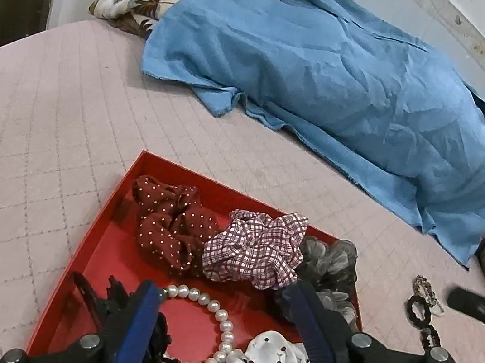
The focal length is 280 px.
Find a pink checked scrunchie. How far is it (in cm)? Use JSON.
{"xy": [257, 248], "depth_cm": 20.0}
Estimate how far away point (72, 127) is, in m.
0.274
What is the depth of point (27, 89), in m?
0.286
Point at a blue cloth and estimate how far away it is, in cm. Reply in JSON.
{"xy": [270, 42], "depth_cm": 45.3}
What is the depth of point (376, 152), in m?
0.509
